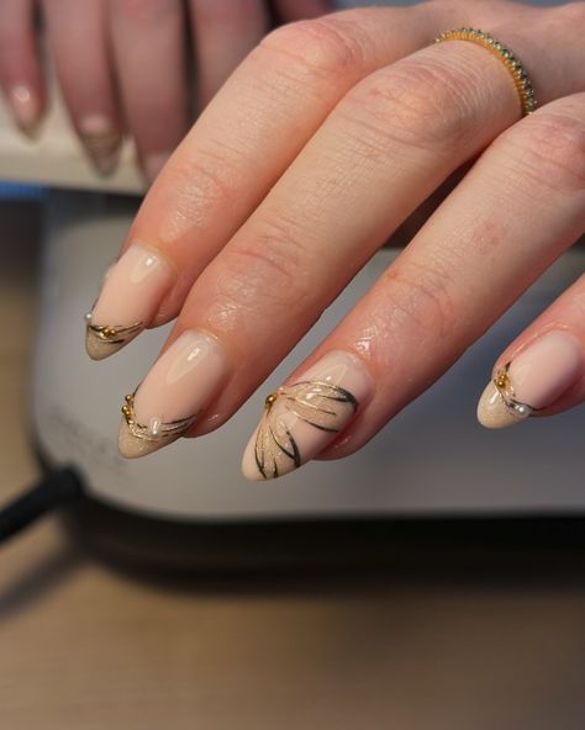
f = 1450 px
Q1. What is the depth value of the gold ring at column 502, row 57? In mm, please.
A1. 235 mm

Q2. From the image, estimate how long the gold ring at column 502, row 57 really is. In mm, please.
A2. 18 mm

